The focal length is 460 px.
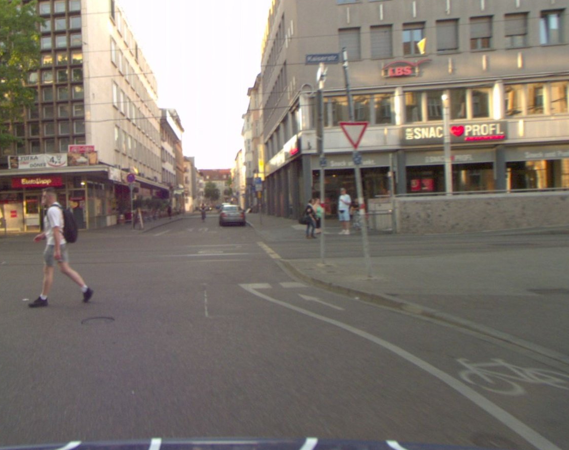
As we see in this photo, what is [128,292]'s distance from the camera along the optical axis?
8.21 m

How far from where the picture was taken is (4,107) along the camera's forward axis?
21.2m

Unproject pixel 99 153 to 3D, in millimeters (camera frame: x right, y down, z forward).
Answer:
(-10315, -3955, 23804)

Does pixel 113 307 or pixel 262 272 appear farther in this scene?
pixel 262 272

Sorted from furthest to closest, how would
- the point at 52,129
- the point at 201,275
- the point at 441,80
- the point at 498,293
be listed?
1. the point at 441,80
2. the point at 52,129
3. the point at 201,275
4. the point at 498,293

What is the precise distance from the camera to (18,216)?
2508 centimetres

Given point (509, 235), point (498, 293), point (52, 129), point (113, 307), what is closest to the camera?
point (113, 307)

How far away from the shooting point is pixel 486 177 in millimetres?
34211

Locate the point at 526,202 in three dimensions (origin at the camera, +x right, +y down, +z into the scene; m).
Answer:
(8.52, -0.88, 20.46)

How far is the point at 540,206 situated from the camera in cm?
2055

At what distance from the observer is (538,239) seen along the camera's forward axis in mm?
18447

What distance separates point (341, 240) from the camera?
1889cm

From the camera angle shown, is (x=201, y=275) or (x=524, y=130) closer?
(x=201, y=275)

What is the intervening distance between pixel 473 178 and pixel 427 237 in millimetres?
18105

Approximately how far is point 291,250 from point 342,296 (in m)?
7.93

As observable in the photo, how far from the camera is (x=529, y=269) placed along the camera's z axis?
414 inches

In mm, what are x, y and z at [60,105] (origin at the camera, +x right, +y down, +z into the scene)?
(-13195, -7076, 24601)

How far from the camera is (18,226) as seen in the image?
2510 centimetres

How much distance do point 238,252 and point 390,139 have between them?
14789mm

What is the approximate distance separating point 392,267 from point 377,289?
307 cm

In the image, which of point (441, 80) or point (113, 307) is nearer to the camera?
point (113, 307)

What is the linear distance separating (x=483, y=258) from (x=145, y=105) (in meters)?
38.6

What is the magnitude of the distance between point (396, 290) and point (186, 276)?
436 cm
